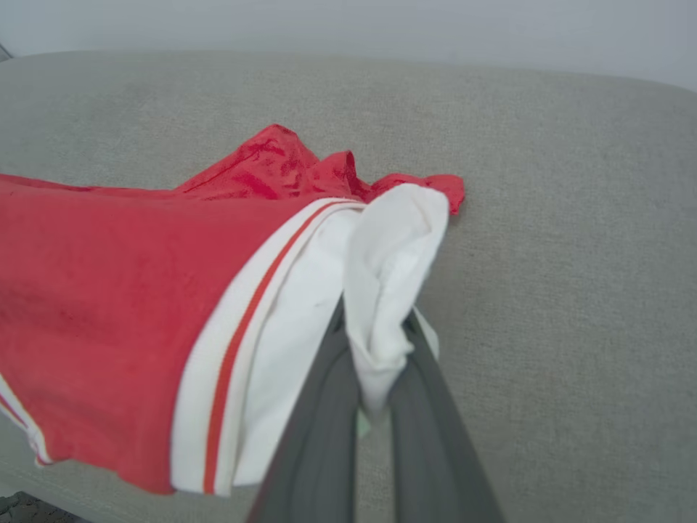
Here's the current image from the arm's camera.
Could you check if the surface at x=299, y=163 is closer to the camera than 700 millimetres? yes
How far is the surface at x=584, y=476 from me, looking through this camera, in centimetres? 20.3 centimetres
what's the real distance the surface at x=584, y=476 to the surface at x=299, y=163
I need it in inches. 12.6 inches
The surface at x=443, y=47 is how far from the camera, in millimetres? 546 millimetres
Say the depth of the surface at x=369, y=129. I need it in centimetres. 35.6 centimetres
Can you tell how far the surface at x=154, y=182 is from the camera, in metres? 0.355 metres
